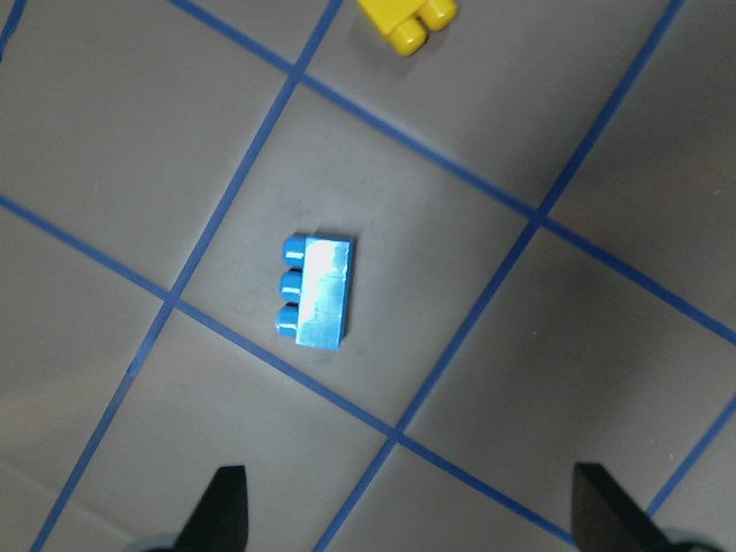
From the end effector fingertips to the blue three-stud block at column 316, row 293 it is 29.2 centimetres.
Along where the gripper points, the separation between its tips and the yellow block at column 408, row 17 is 28.4 centimetres.
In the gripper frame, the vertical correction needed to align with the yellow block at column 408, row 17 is 23.0 centimetres up.
